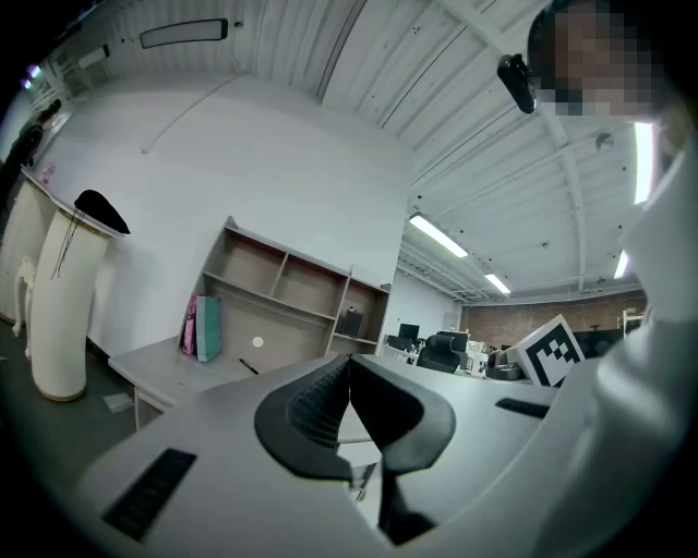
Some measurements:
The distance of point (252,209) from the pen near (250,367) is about 0.78 meters.
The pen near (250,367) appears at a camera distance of 0.61 meters.
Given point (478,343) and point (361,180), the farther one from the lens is point (478,343).
